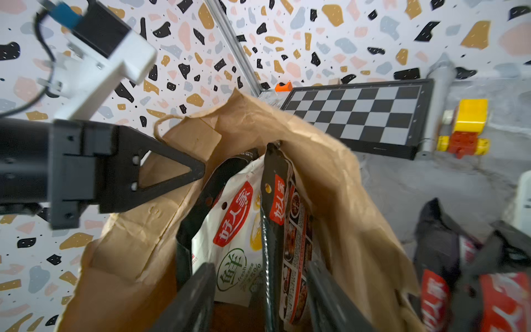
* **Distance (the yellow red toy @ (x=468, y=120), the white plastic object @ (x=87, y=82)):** 493 mm.
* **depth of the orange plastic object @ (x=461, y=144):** 319 mm.
